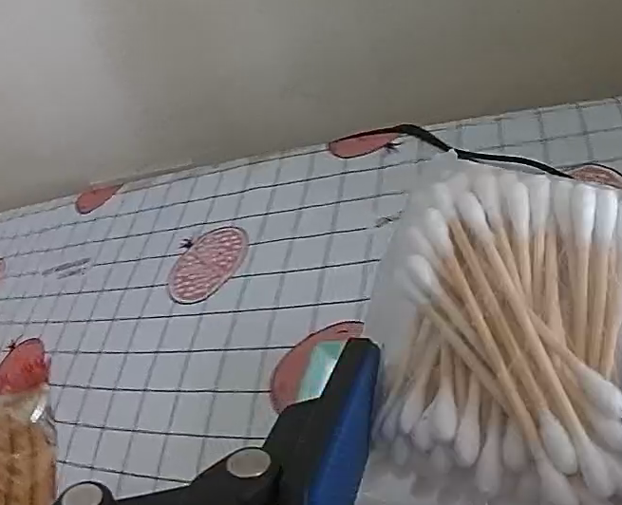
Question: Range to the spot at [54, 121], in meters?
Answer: Approx. 0.637 m

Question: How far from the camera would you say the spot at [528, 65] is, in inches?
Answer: Approx. 17.8 in

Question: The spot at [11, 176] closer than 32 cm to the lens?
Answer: No

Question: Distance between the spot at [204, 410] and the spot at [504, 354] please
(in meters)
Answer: Approx. 0.273 m

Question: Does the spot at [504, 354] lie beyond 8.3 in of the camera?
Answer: No

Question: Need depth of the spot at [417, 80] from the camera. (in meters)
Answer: Approx. 0.493 m

